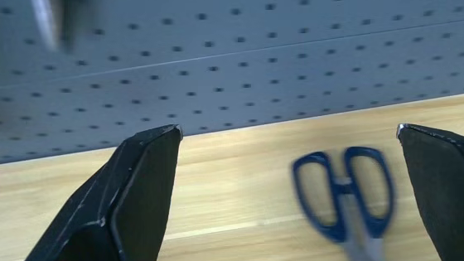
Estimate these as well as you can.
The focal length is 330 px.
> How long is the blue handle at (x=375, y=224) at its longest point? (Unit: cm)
7.0 centimetres
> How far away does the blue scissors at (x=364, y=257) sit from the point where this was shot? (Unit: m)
0.231 metres
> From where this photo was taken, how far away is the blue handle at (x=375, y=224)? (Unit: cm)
24.6 centimetres
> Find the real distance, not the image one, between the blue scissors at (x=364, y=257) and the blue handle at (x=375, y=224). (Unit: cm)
2.7 centimetres
